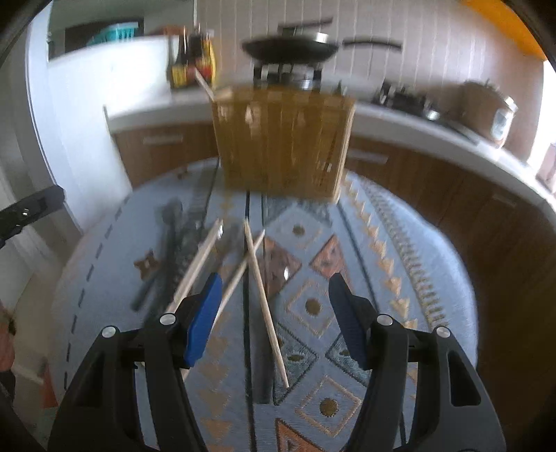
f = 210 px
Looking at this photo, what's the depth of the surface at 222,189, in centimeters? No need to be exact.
About 33 cm.
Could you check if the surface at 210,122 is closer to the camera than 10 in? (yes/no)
No.
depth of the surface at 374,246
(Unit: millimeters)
About 251 mm.
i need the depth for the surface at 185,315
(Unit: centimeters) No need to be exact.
About 8 cm.
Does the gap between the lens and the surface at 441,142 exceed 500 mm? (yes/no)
No.
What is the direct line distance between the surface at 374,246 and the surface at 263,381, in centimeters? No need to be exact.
About 20 cm.
